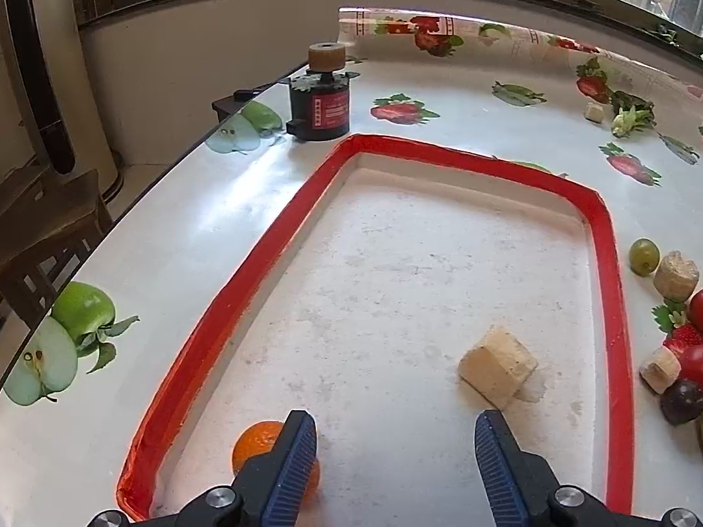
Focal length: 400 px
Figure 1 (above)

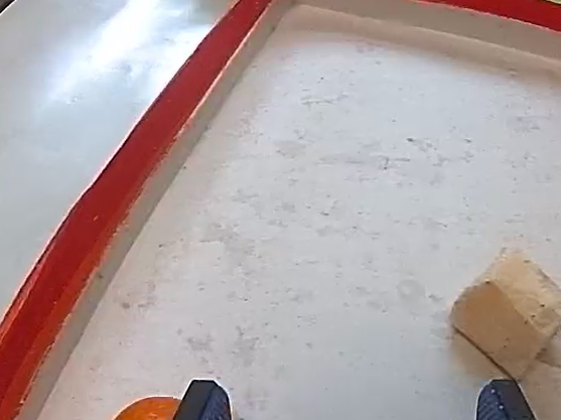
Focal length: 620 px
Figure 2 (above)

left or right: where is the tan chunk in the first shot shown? right
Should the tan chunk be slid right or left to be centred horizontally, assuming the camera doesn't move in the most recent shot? left
